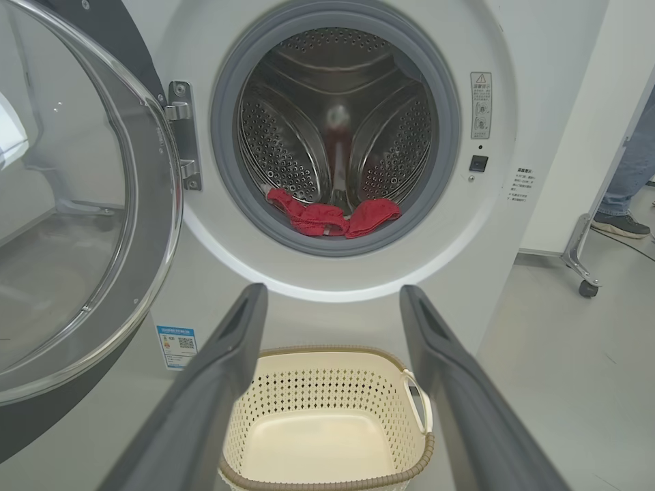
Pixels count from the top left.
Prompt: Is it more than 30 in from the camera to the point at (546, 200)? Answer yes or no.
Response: yes

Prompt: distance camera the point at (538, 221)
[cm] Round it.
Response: The camera is separated from the point at (538, 221) by 111 cm.

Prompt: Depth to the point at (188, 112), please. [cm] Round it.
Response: From the viewpoint of this photo, the point at (188, 112) is 43 cm away.

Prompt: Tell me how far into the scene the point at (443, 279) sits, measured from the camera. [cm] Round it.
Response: In camera coordinates, the point at (443, 279) has a depth of 50 cm.

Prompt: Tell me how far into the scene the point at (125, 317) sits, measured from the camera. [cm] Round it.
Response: The point at (125, 317) appears at a camera distance of 31 cm.

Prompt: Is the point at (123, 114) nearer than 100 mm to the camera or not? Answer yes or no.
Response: no

